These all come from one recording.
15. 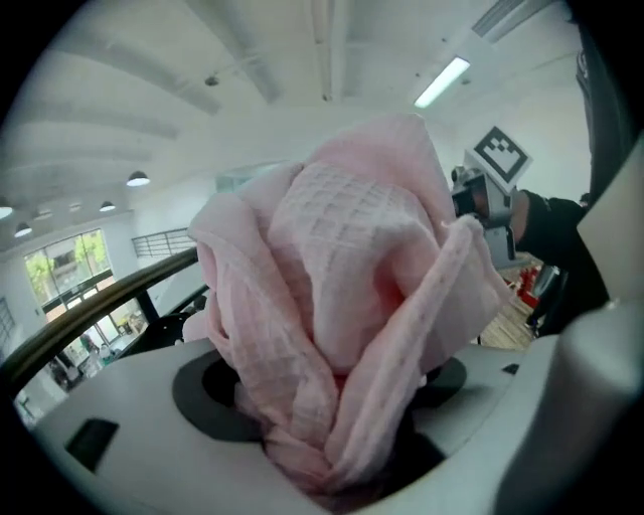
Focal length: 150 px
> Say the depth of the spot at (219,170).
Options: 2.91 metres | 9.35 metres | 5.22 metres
2.91 metres
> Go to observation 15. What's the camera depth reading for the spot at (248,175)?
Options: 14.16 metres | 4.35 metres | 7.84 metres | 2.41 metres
4.35 metres
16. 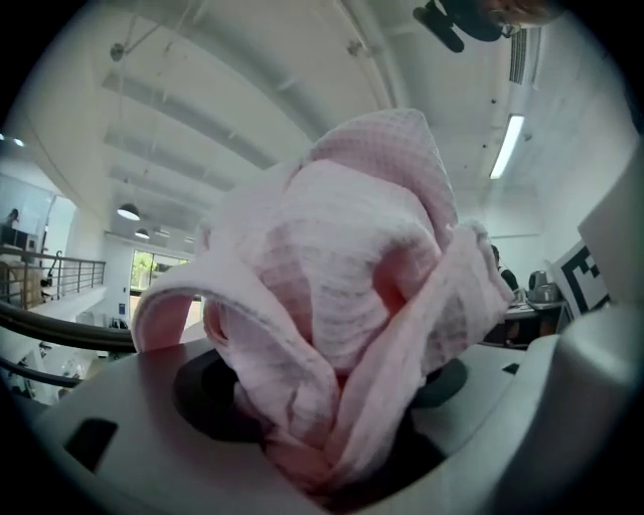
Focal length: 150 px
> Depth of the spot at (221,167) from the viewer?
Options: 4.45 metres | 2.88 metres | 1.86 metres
2.88 metres
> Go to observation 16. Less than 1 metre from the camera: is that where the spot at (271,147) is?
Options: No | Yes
No
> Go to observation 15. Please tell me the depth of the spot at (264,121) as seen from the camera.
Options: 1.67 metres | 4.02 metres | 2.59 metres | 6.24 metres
2.59 metres
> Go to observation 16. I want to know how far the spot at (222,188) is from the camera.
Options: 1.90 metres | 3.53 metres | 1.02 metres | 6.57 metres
3.53 metres
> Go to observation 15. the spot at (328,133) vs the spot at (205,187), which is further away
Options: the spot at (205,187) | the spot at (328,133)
the spot at (205,187)
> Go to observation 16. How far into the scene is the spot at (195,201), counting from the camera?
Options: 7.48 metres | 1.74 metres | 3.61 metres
3.61 metres
